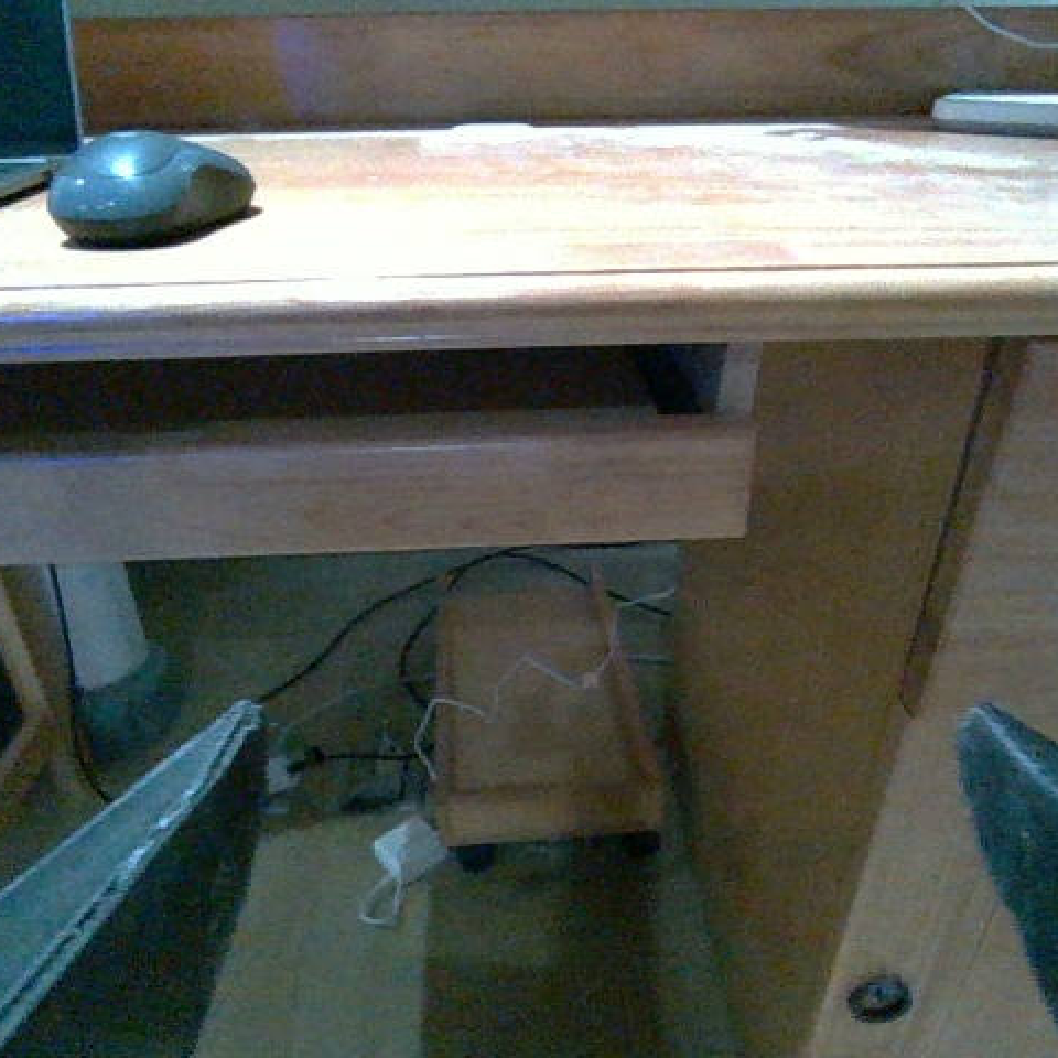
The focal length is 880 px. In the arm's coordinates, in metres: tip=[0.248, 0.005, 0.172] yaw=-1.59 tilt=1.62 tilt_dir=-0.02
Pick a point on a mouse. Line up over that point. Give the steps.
Mouse: at (148, 186)
Going straight down, the gripper lands at: (602, 807)
Gap right in the picture ~ -0.156 m
Gap up in the picture ~ 0.278 m
Picture right, in the arm's axes = (cos(yaw), sin(yaw)) = (cos(-1.59), sin(-1.59)) = (-0.019, -1.000)
Picture up, in the arm's axes = (-sin(yaw), cos(yaw)) = (1.000, -0.019)
Move = gap right * picture right + gap up * picture up = -0.156 * (-0.019, -1.000) + 0.278 * (1.000, -0.019) = (0.281, 0.151) m
Target = tip + move = (0.248, 0.005) + (0.281, 0.151) = (0.529, 0.156) m
Distance to move = sqrt(0.281**2 + 0.151**2) = 0.319 m
Lined up already (within 0.02 m)? 0.319 >= 0.02, so no
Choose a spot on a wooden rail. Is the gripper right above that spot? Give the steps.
Wooden rail: at (294, 488)
Going straight down, the gripper lands at: (602, 807)
Gap right in the picture ~ -0.102 m
Gap up in the picture ~ 0.226 m
Picture right, in the arm's axes = (cos(yaw), sin(yaw)) = (cos(-1.59), sin(-1.59)) = (-0.019, -1.000)
Picture up, in the arm's axes = (-sin(yaw), cos(yaw)) = (1.000, -0.019)
Move = gap right * picture right + gap up * picture up = -0.102 * (-0.019, -1.000) + 0.226 * (1.000, -0.019) = (0.228, 0.098) m
Target = tip + move = (0.248, 0.005) + (0.228, 0.098) = (0.476, 0.103) m
Distance to move = sqrt(0.228**2 + 0.098**2) = 0.248 m
Lined up (within 0.02 m)? 0.248 >= 0.02, so no
